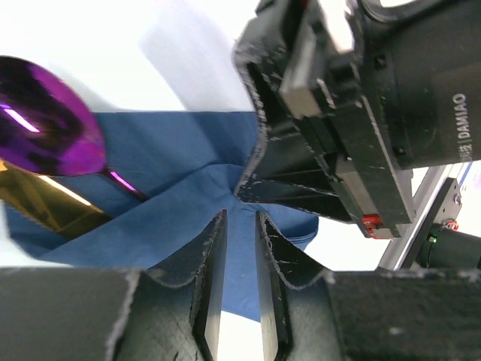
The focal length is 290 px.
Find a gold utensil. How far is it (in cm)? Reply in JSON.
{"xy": [52, 199], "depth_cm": 12.8}
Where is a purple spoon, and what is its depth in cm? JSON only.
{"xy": [46, 134], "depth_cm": 11.2}
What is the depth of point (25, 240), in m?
0.126
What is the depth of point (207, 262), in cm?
8.3
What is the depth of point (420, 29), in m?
0.080
